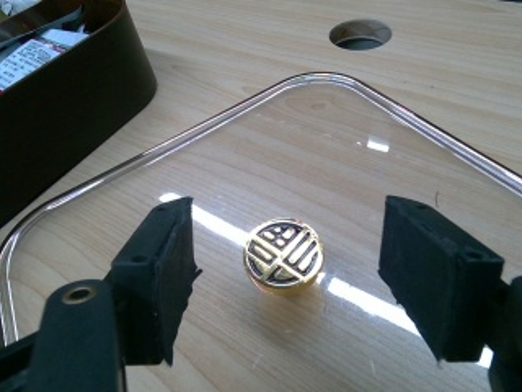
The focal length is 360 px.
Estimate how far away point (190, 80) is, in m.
0.285
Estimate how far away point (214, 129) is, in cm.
24.2
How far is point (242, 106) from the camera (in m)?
0.253
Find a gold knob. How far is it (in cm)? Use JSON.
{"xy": [283, 250], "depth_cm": 14.4}
